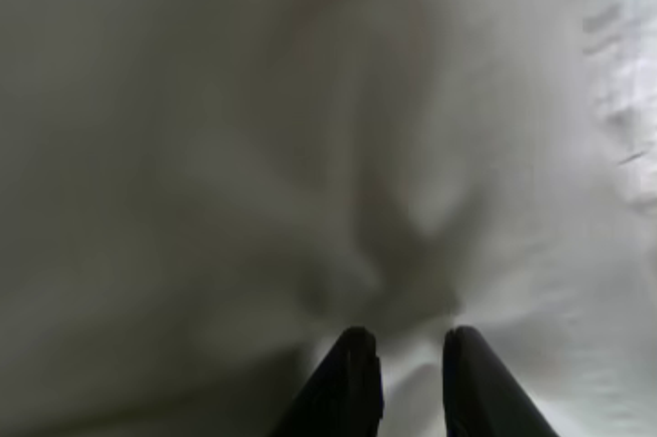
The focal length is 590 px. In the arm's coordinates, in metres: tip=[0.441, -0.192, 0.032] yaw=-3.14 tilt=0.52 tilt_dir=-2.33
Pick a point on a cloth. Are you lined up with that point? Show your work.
Cloth: at (289, 80)
Spot straight below the gripper: (344, 282)
Offset right in the image ≈ -0.012 m
Offset up in the image ≈ 0.045 m
Image right, in the arm's axes = (cos(yaw), sin(yaw)) = (cos(-3.14), sin(-3.14)) = (-1.000, -0.002)
Image up, in the arm's axes = (-sin(yaw), cos(yaw)) = (0.002, -1.000)
Move = offset right * image right + offset up * image up = -0.012 * (-1.000, -0.002) + 0.045 * (0.002, -1.000) = (0.012, -0.045) m
New position = tip + move = (0.441, -0.192) + (0.012, -0.045) = (0.453, -0.237) m
Length of the move = sqrt(0.012^2 + (-0.045)^2) = 0.047 m
Lined up (within 0.02 m)? 0.047 >= 0.02, so no
